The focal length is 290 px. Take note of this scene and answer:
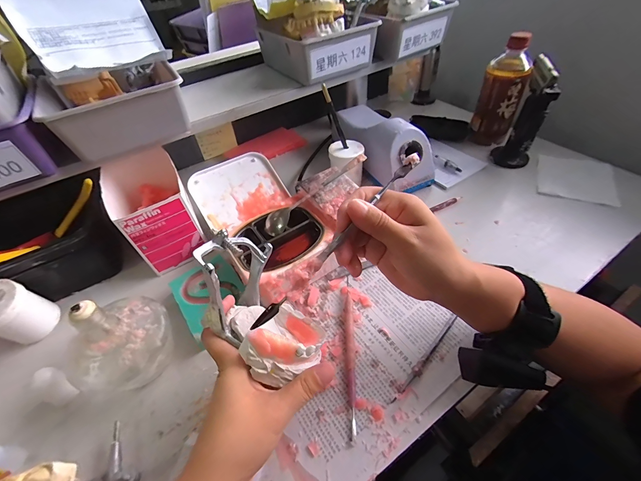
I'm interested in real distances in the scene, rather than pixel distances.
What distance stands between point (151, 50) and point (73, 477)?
47.9cm

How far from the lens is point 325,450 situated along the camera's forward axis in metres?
0.257

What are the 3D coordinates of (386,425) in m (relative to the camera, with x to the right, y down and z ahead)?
(0.060, 0.169, 0.265)

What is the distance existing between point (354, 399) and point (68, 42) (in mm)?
536

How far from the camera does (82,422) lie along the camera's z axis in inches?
11.44

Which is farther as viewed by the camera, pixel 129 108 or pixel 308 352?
pixel 129 108

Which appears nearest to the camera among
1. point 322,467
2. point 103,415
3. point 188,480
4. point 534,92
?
point 188,480

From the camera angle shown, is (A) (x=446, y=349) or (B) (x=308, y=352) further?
(A) (x=446, y=349)

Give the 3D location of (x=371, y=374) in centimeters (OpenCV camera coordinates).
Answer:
(5.2, 13.7, 29.6)

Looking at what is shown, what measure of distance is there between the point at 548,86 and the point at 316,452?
56.4 centimetres

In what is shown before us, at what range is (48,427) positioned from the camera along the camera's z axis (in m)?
0.288

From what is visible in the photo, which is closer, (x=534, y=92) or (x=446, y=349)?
(x=446, y=349)

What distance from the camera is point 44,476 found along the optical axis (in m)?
0.216

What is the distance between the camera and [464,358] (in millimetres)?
277

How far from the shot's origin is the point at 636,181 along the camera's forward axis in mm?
494

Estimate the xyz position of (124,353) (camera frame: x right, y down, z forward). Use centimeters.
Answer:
(-17.9, 10.3, 26.5)

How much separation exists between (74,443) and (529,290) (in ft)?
1.453

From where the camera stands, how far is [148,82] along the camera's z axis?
421 millimetres

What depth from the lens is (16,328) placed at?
31.7 cm

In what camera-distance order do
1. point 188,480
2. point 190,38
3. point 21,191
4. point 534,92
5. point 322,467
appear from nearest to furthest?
point 188,480 → point 322,467 → point 21,191 → point 534,92 → point 190,38

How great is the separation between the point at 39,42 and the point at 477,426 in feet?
2.328

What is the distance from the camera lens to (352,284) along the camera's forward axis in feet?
1.213

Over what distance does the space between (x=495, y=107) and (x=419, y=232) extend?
44.6 centimetres
